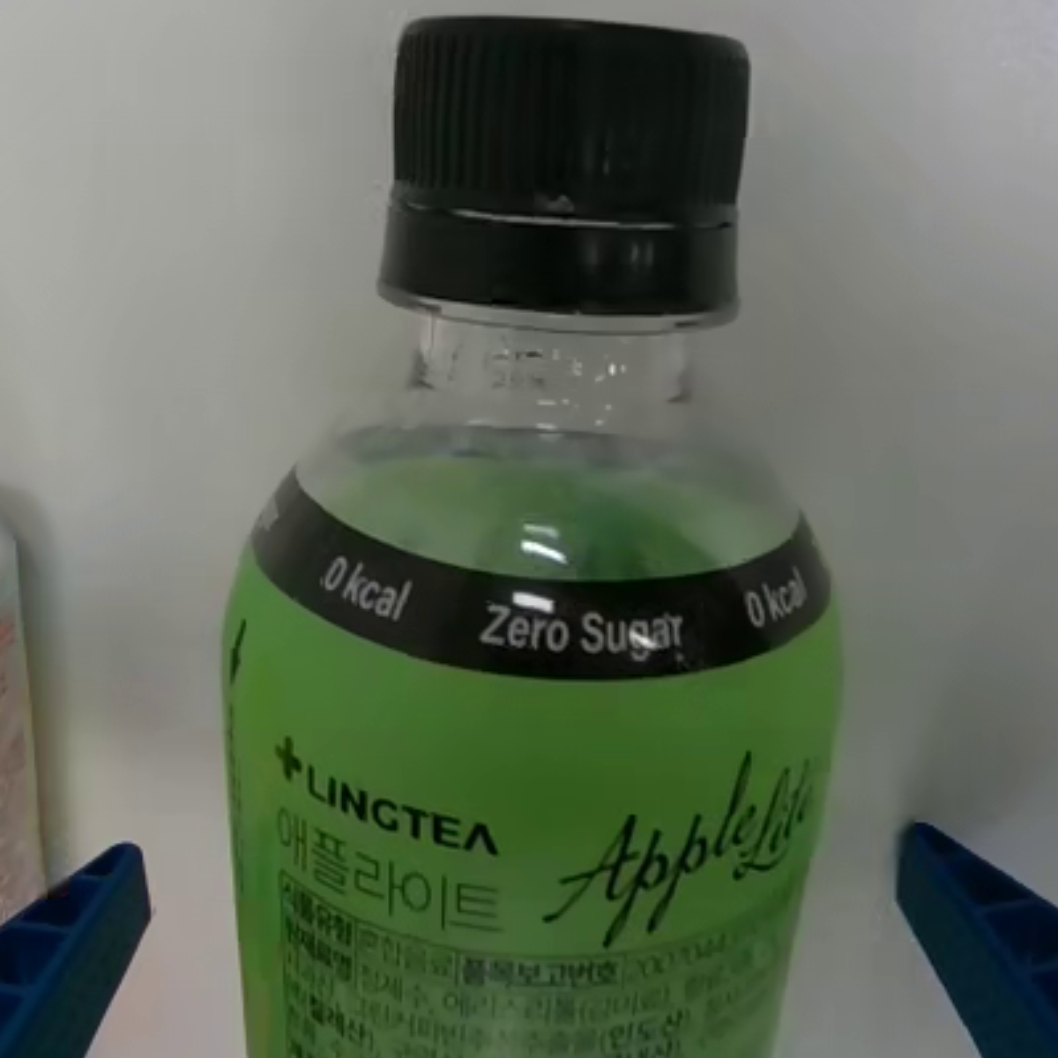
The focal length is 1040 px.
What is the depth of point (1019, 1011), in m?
0.109
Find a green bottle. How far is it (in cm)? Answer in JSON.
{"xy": [527, 733], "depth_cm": 8.1}
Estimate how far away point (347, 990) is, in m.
0.093
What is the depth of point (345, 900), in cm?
8.9
